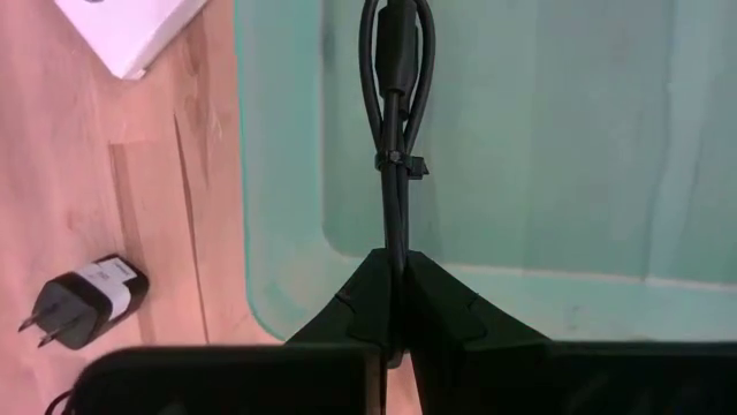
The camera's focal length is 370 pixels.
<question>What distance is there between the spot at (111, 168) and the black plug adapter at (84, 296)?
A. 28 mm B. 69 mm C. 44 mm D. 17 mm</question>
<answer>B</answer>
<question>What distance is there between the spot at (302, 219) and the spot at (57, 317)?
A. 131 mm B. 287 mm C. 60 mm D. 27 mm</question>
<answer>A</answer>
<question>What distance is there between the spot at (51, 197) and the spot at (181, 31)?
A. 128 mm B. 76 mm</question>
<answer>A</answer>
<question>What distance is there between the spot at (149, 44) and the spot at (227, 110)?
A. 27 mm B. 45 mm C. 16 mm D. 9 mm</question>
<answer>B</answer>
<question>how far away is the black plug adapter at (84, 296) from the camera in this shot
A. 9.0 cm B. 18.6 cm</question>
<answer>B</answer>
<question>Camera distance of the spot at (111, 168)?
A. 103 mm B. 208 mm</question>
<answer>B</answer>
